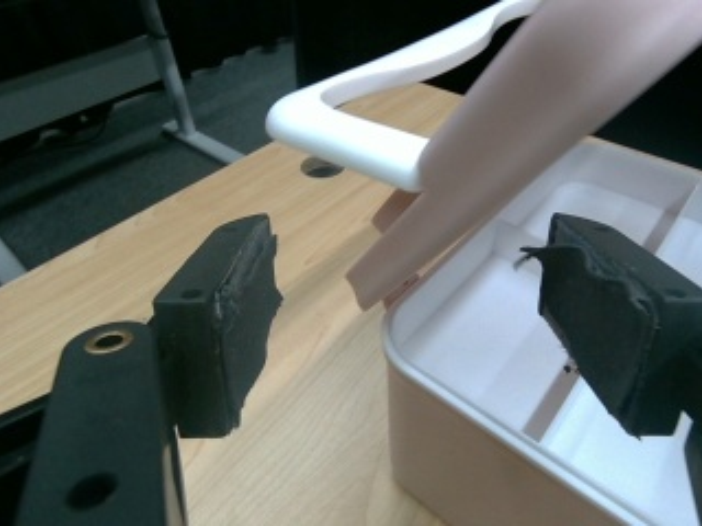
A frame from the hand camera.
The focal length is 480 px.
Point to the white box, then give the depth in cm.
(483, 437), 17.2cm
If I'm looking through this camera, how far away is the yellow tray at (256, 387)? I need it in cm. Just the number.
Not in this picture.
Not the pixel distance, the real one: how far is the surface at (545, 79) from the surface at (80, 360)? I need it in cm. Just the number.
9.9
